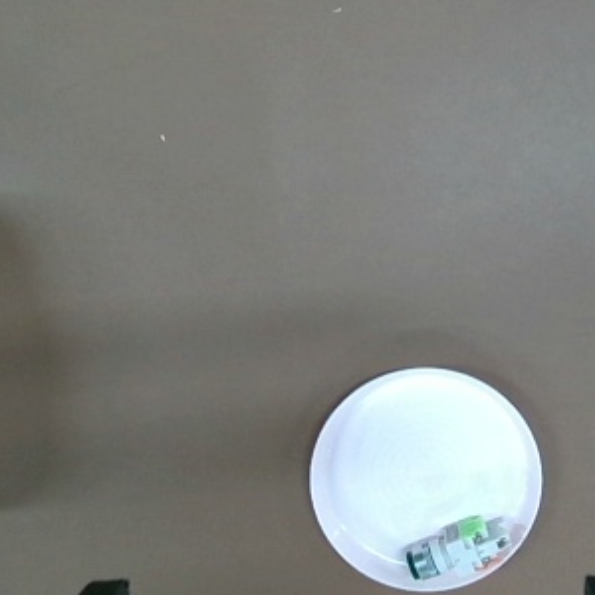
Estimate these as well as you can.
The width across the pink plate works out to 0.186 metres.
